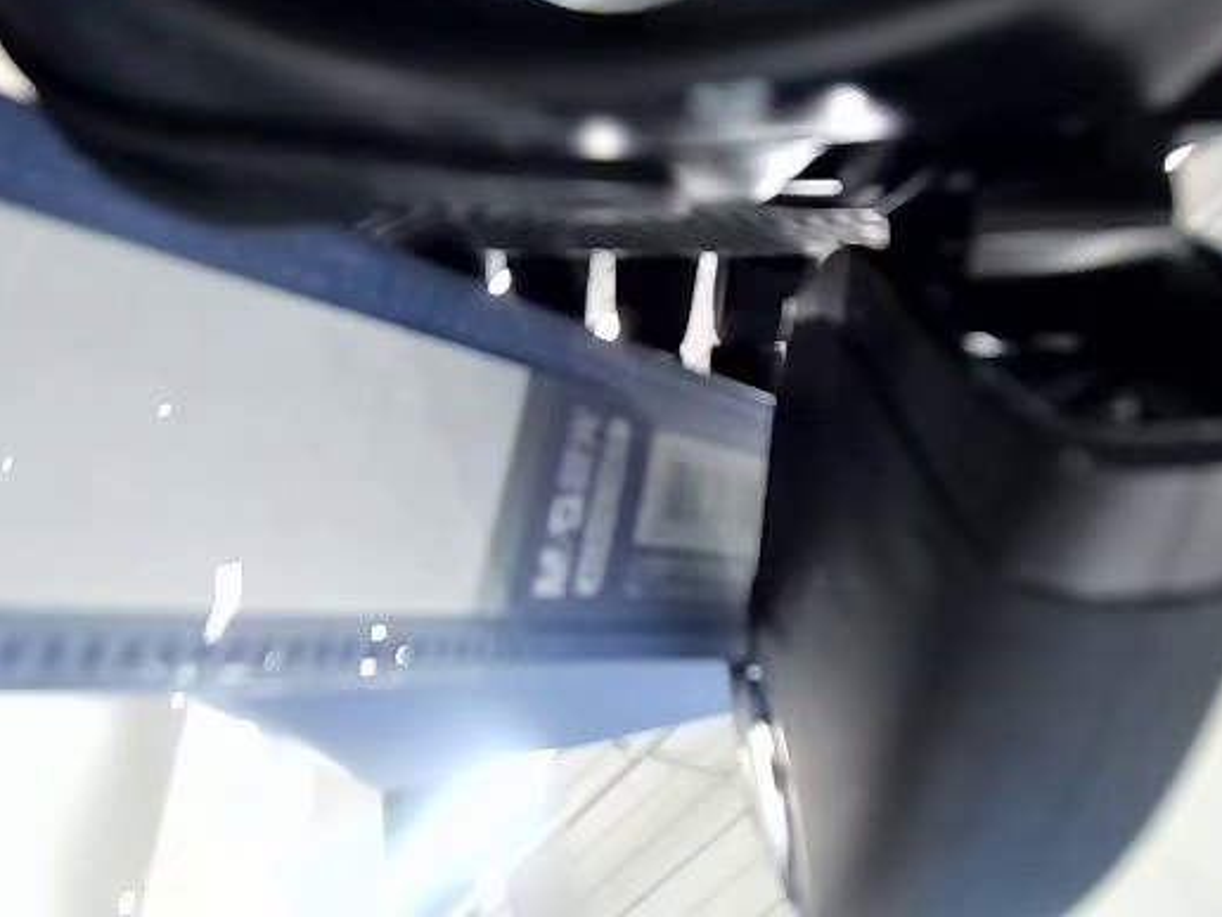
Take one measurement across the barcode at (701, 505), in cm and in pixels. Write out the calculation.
True size ≈ 1.4 cm
Edges: (694, 551), (712, 444)
Apparent size = sqrt((712 - 694)^2 + (551 - 444)^2) = 109 px
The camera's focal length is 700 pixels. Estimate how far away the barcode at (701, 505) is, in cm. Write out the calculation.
Distance from the camera = focal length * true size / apparent size = 700 * 1.4 / 109 = 9.0 cm
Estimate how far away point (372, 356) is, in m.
0.07
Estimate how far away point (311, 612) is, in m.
0.07
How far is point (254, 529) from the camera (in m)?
0.06
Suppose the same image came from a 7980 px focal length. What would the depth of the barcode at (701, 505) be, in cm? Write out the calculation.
Distance from the camera = focal length * true size / apparent size = 7980 * 1.4 / 109 = 102.5 cm
